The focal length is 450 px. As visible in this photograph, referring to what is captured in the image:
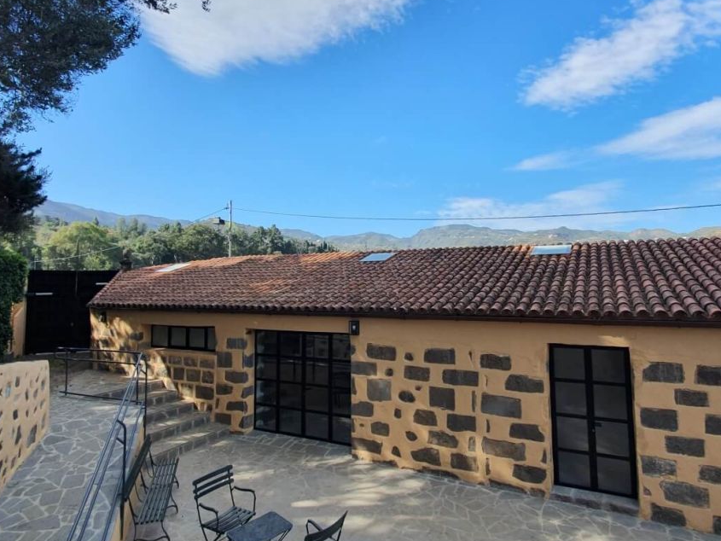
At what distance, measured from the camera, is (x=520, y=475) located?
708 centimetres

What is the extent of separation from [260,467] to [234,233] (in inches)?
2008

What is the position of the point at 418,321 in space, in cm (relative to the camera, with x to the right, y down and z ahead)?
(107, 89, 801)

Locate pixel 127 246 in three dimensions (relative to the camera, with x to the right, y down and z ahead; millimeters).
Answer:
(-26022, -2883, 51430)

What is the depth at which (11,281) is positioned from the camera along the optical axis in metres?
12.6

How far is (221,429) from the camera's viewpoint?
10.0 metres

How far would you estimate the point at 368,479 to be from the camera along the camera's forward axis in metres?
7.74

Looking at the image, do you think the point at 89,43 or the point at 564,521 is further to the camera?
the point at 89,43

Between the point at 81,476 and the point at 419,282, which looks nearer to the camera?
the point at 81,476

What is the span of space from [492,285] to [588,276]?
165cm

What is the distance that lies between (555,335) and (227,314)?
22.9 ft

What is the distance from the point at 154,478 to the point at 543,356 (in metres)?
6.22

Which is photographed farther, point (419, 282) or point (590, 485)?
point (419, 282)

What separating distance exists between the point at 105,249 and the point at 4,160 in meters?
49.4

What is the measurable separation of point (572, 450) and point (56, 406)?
9.57 meters

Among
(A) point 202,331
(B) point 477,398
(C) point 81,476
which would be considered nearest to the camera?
(C) point 81,476

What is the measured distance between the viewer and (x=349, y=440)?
30.6ft

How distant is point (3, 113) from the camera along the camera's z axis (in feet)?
26.3

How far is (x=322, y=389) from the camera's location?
10203 millimetres

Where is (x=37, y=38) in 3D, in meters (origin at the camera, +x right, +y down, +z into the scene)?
(-5.06, -3.66, 7.08)

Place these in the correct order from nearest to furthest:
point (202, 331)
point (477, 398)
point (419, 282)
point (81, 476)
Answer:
point (81, 476)
point (477, 398)
point (419, 282)
point (202, 331)

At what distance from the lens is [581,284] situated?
24.1 ft

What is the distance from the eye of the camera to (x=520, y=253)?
9944mm
